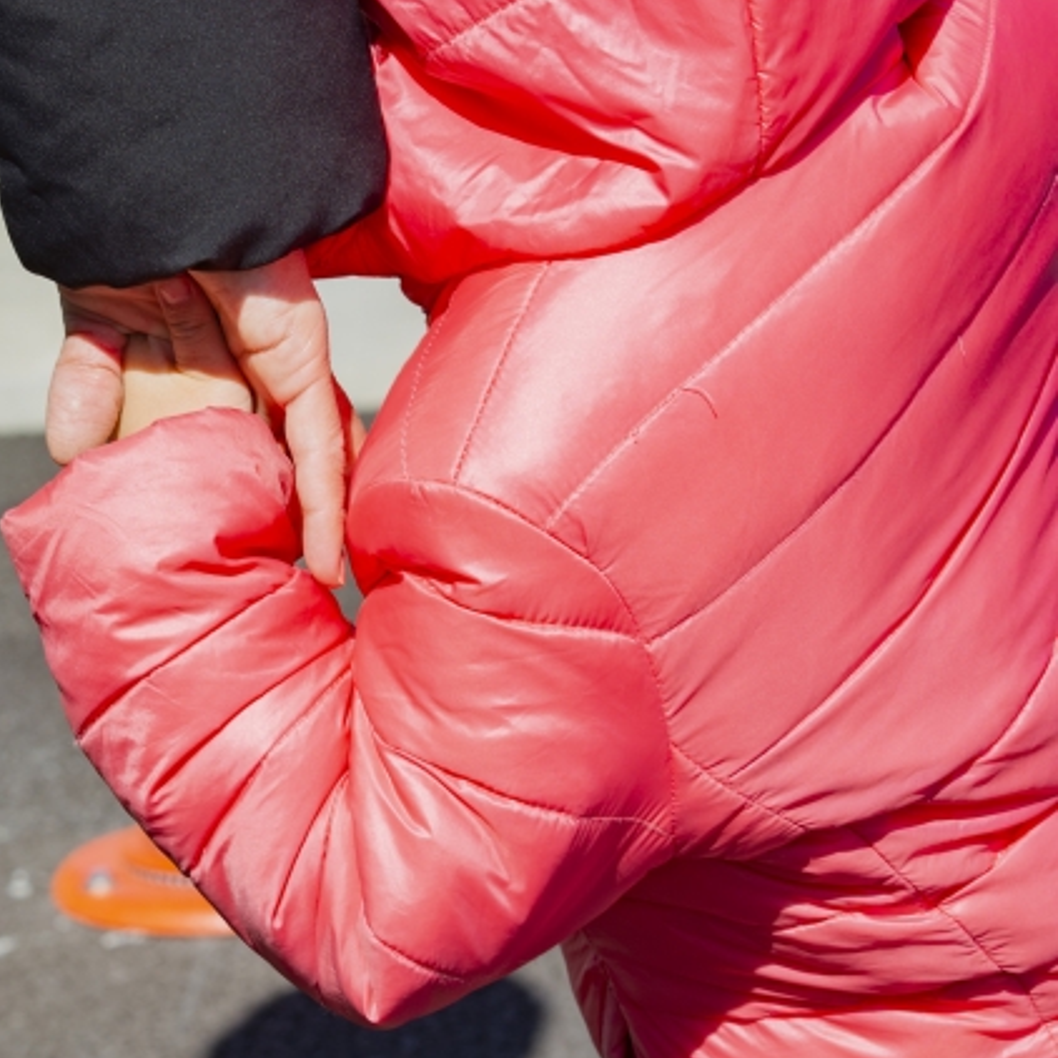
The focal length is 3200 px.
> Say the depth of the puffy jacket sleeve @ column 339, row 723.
~1006 mm
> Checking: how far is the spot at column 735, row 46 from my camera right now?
~921 mm
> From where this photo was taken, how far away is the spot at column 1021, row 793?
~1017 mm
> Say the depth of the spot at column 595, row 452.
~941 mm
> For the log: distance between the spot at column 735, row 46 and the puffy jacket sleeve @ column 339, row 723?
~244 mm
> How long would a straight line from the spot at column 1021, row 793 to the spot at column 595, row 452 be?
~194 mm
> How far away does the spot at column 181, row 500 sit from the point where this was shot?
~999 mm
